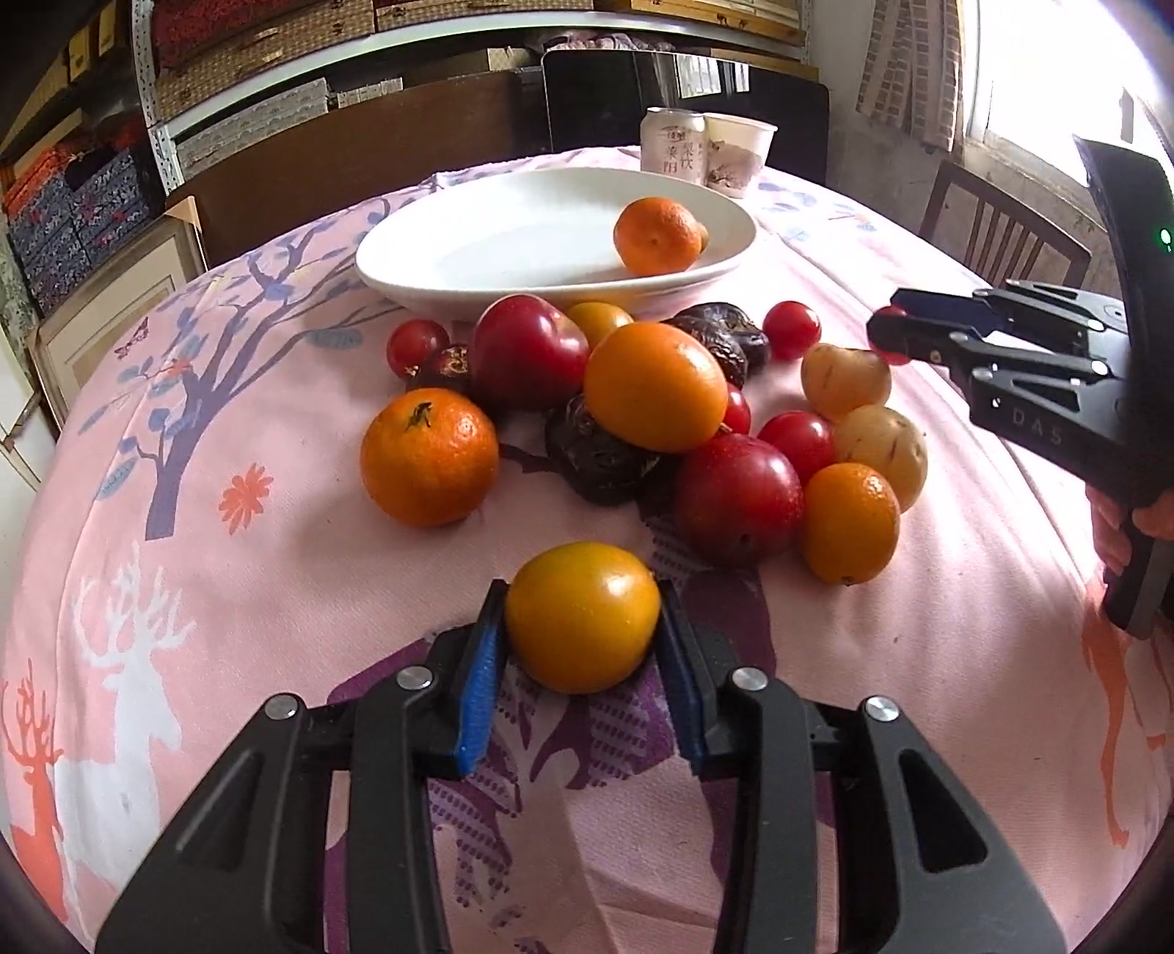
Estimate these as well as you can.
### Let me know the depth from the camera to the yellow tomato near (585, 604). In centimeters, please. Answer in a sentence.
The distance from the camera to the yellow tomato near (585, 604) is 9.4 centimeters.

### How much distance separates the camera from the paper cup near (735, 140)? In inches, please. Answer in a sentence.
The paper cup near (735, 140) has a depth from the camera of 12.4 inches.

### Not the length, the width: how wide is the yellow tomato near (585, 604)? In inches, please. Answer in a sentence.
The real-world width of the yellow tomato near (585, 604) is close to 1.4 inches.

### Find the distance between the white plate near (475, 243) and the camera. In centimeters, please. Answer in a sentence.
Relative to the camera, the white plate near (475, 243) sits at a depth of 28.7 centimeters.

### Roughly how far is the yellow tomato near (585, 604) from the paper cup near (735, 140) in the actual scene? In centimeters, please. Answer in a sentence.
The distance of the yellow tomato near (585, 604) from the paper cup near (735, 140) is about 43.7 centimeters.

